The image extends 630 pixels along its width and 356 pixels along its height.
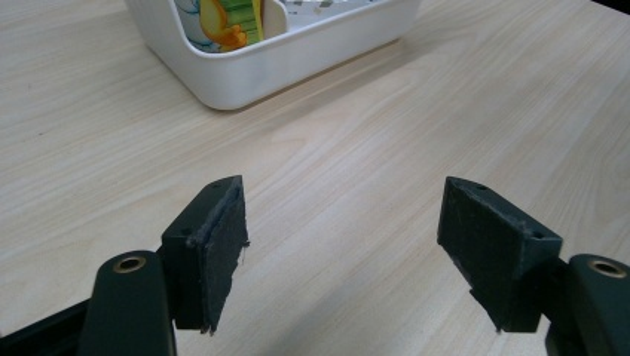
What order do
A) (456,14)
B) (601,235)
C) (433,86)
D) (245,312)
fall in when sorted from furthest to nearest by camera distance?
1. (456,14)
2. (433,86)
3. (601,235)
4. (245,312)

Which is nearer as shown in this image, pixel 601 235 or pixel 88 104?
pixel 601 235

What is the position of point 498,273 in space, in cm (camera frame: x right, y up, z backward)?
(4.4, -2.3, -7.6)

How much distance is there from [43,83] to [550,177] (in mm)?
360

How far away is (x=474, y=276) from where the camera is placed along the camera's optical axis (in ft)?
0.28

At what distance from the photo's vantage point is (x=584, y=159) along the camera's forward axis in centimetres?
23.1

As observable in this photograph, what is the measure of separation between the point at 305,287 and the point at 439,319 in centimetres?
6.6

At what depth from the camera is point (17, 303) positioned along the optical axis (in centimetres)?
14.3

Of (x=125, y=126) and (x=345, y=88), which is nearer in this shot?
(x=125, y=126)

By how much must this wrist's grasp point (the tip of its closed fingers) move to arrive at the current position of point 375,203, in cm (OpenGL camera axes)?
(2.6, -0.8, -7.9)

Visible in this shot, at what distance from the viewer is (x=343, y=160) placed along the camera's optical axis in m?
0.21

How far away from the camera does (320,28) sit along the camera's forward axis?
0.21 m

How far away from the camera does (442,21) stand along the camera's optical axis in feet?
1.10

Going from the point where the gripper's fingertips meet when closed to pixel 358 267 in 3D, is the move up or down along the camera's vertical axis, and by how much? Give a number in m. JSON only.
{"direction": "down", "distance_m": 0.039}

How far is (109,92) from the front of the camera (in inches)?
9.03

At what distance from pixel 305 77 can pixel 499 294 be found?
20.8 cm

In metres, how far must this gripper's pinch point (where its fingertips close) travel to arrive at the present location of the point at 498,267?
0.05

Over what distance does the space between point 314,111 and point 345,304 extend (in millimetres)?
137

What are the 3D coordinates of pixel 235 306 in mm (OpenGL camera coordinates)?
(-37, -60, -151)

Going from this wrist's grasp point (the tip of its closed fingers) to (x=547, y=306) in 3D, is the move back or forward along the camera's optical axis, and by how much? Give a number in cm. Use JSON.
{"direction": "back", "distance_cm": 4.4}

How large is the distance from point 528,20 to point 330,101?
0.28 metres

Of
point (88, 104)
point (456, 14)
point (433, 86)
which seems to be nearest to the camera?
point (88, 104)

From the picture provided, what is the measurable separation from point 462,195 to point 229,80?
0.16 metres

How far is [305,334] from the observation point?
14.6 cm

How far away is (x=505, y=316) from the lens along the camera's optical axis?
0.07 meters

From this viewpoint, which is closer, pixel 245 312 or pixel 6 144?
pixel 245 312

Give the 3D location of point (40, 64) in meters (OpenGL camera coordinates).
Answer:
(-0.207, 0.086, -0.241)
